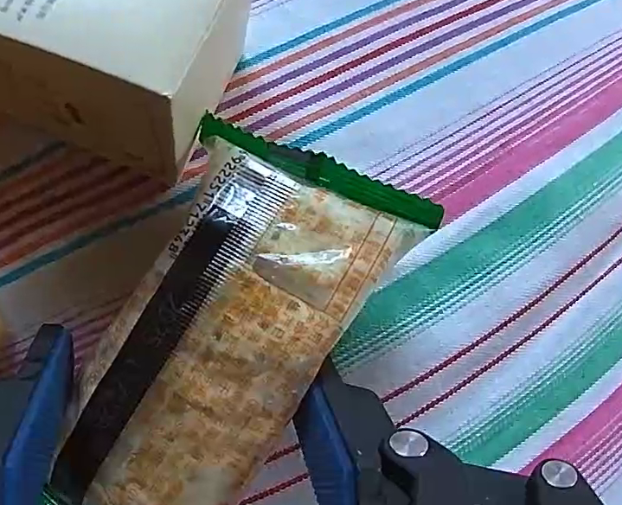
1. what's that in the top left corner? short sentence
It's a cream-colored box.
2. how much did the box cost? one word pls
Unknown
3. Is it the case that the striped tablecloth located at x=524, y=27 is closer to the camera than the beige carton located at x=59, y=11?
no
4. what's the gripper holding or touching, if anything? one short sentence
It has a snack packet with green ends between its jaws.
